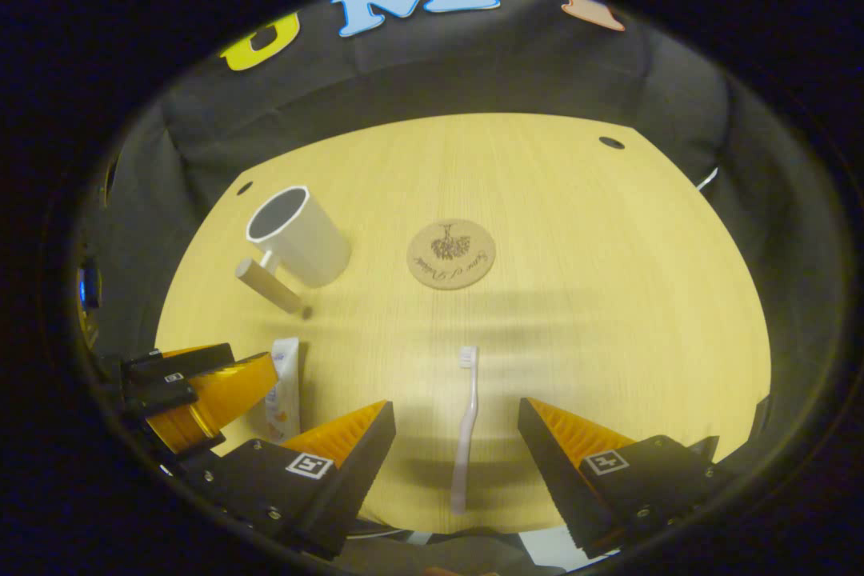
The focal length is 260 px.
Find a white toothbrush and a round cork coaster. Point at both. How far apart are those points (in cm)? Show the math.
White toothbrush: at (470, 350), depth ≈ 20.1 cm
Round cork coaster: at (452, 249), depth ≈ 24.7 cm
Gap in the image plane ≈ 10.2 cm
Depth gap = 24.7 - 20.1 = 4.6 cm
Straight-line distance = sqrt(gap in the image plane^2 + depth gap^2) = sqrt(10.2^2 + 4.6^2) = 11.2 cm
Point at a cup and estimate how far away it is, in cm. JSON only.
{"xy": [292, 230], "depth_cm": 16.5}
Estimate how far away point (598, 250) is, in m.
0.24
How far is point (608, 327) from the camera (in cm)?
19.9
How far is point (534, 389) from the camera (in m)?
0.18
